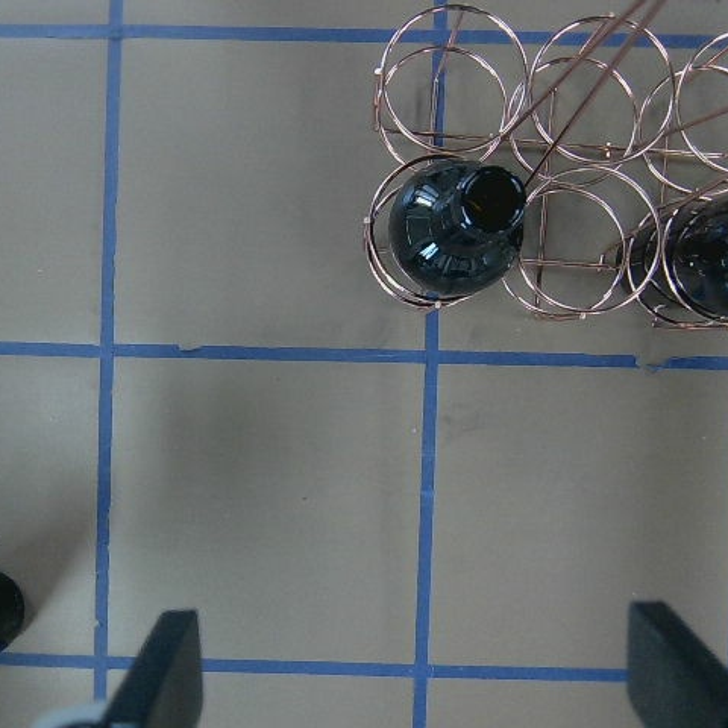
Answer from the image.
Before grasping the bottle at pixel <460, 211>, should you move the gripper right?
yes
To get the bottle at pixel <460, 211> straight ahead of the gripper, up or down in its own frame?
up
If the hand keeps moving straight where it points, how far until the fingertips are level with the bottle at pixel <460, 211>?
12.4 cm
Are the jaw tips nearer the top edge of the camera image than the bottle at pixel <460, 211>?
no
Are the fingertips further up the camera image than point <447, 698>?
yes
